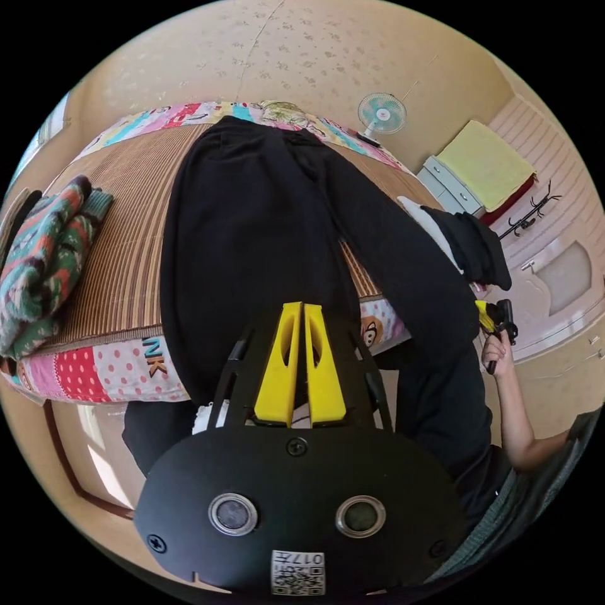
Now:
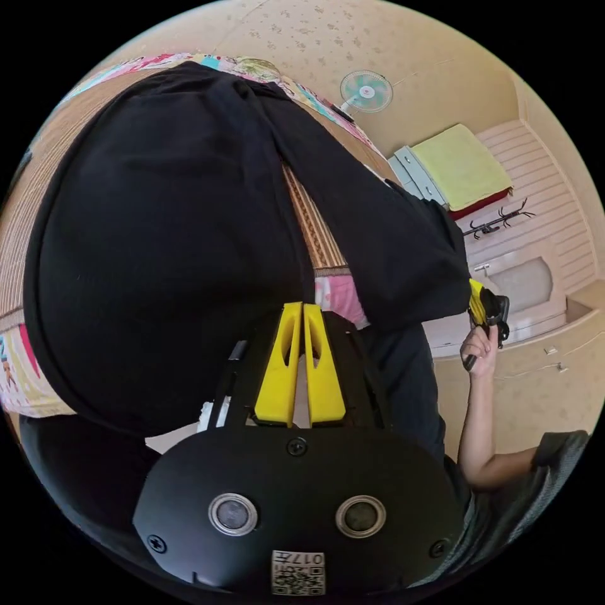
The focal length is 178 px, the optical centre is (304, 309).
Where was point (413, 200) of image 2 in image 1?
[446, 218]
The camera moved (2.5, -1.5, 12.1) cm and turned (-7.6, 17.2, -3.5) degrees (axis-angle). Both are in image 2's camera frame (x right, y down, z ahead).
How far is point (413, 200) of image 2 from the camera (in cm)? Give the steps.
In image 1: (446, 218)
Lens distortion: too large to triangulate
Depth ≈ 53.4 cm
